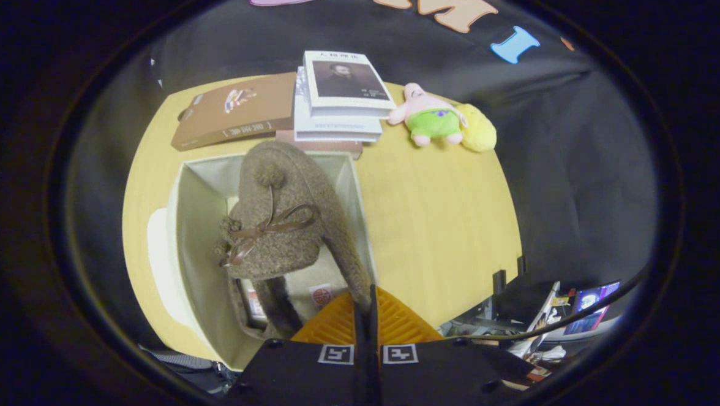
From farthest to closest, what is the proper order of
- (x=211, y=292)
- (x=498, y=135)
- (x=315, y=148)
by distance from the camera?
(x=498, y=135), (x=315, y=148), (x=211, y=292)

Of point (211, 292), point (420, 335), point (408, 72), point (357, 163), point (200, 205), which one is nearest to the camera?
point (420, 335)

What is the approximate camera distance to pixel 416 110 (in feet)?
1.420

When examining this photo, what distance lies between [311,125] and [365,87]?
156 mm

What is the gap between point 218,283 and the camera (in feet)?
0.635

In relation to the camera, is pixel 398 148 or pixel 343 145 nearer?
pixel 343 145

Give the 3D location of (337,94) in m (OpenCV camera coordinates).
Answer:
(-0.045, -0.235, 0.324)

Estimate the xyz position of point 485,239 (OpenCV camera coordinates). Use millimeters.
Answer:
(355, 114, 479)

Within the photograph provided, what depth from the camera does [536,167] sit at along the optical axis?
2.529ft

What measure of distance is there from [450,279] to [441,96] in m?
0.763

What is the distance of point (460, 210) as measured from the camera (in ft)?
1.569

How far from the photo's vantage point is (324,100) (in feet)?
1.018

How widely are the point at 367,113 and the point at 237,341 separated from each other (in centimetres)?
48.8

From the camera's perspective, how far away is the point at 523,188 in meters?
0.875

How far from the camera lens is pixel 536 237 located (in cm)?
81.6

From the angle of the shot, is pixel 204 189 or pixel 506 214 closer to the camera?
pixel 204 189

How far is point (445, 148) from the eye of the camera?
540mm

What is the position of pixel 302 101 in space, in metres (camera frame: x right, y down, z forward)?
(-0.114, -0.229, 0.336)

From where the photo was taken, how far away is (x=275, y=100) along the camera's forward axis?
31.9cm

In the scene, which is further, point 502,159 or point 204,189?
point 502,159

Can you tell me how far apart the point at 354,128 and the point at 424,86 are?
0.585m

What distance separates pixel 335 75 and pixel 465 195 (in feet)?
1.566

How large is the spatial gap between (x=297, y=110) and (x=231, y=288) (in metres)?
0.359
